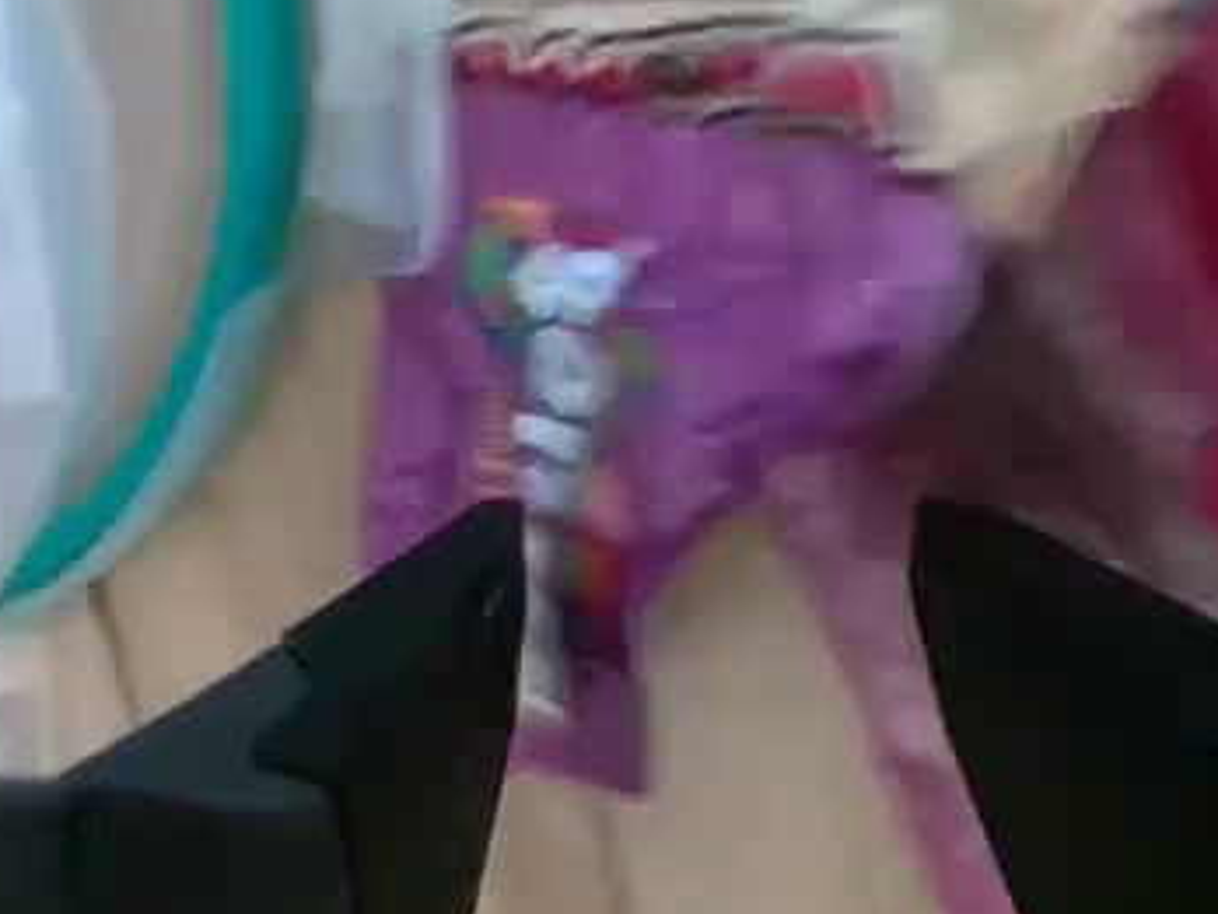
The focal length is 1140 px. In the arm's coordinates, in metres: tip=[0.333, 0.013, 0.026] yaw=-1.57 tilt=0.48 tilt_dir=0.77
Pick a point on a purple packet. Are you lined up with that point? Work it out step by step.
Purple packet: pixel (635, 393)
Where the gripper would land: (784, 519)
Error right in the picture ≈ -0.010 m
Error up in the picture ≈ 0.015 m
Picture right, in the arm's axes = (cos(yaw), sin(yaw)) = (cos(-1.57), sin(-1.57)) = (0.001, -1.000)
Picture up, in the arm's axes = (-sin(yaw), cos(yaw)) = (1.000, 0.001)
Move = error right · picture right + error up · picture up = -0.010 · (0.001, -1.000) + 0.015 · (1.000, 0.001) = (0.015, 0.010) m
New position = tip + move = (0.333, 0.013) + (0.015, 0.010) = (0.348, 0.023) m
Length of the move = √(0.015² + 0.010²) = 0.018 m
Lined up (within 0.02 m)? 0.018 < 0.02, so yes
